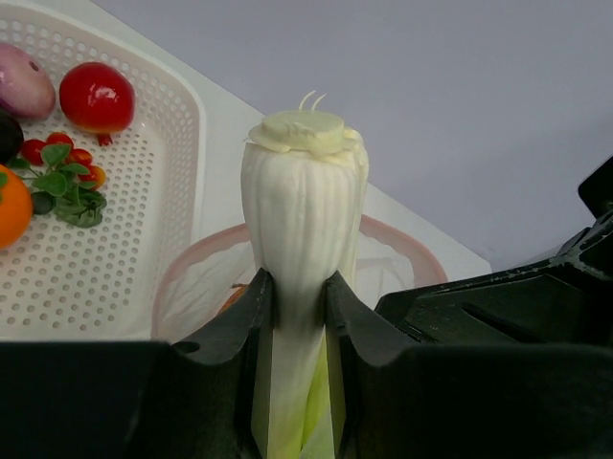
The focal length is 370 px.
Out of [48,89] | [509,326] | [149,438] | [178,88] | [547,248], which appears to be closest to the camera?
[149,438]

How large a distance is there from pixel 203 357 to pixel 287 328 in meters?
0.10

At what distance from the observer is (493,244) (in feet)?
2.86

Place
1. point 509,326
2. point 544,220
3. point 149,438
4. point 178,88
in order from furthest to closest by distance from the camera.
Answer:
point 544,220 > point 178,88 > point 509,326 > point 149,438

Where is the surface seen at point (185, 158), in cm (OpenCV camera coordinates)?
(-14.4, -8.8, 43.8)

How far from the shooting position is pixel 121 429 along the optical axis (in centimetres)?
2.9

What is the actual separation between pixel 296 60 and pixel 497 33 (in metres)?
0.30

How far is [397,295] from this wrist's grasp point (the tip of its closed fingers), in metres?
0.04

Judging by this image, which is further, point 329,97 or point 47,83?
point 329,97

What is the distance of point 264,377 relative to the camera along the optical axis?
0.09m

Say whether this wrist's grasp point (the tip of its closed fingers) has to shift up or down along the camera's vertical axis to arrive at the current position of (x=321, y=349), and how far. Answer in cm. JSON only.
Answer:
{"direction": "down", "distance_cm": 2.7}

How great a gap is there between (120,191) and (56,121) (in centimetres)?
10.7

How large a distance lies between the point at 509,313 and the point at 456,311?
0.02 m

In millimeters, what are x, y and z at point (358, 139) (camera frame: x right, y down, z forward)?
(19, -34, 137)

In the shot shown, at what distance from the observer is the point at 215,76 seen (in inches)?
24.71

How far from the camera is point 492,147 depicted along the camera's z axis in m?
0.68

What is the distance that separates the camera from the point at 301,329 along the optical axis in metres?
0.14

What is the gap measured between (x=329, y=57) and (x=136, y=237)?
15.68 inches

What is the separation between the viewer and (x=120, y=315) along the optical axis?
359 mm

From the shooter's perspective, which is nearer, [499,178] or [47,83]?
[47,83]

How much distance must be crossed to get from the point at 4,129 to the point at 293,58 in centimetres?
40.5

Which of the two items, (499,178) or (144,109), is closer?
(144,109)

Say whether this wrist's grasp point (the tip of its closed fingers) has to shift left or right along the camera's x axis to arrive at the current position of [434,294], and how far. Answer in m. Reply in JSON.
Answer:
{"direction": "right", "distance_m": 0.056}

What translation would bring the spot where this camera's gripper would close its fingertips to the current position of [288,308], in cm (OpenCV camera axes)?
(-0.5, 0.7, -1.7)

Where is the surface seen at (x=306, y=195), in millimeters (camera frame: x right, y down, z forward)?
(0, -12, 118)

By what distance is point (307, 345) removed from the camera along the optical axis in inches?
5.51

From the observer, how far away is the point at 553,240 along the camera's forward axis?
0.84 m
